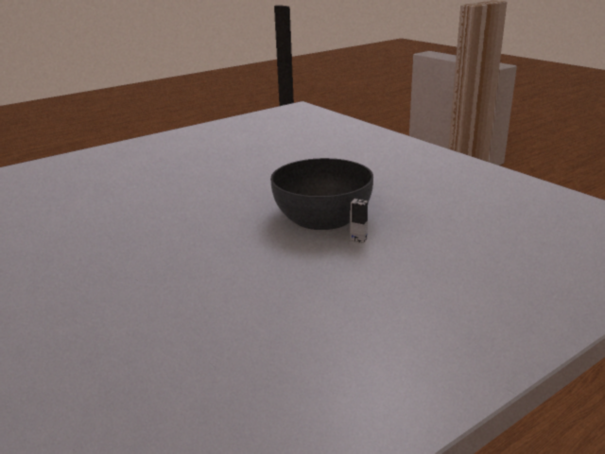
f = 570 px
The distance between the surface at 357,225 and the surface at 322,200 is 2.0 in.
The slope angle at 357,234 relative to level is 90°.
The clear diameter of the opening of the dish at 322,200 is 4.9 in.
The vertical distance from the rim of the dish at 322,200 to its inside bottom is 2.1 in.
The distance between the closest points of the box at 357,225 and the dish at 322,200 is 0.2 in.
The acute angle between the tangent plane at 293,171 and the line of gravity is 6°.
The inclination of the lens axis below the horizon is 27°.
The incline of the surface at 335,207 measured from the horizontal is 82°.
